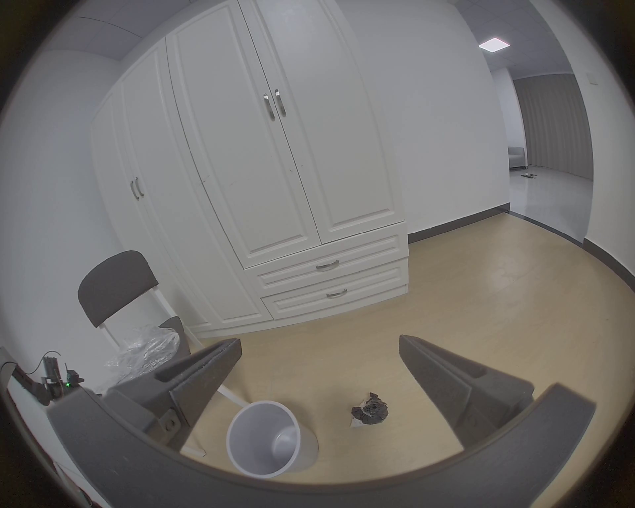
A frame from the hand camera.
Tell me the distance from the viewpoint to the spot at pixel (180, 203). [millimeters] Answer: 639 millimeters
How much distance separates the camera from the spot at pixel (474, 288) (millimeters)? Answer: 741 millimeters
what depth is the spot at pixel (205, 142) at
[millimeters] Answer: 541 millimeters
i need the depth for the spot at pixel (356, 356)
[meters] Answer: 0.693 meters
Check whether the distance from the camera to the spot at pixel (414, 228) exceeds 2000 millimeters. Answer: no
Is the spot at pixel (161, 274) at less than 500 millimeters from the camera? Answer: no
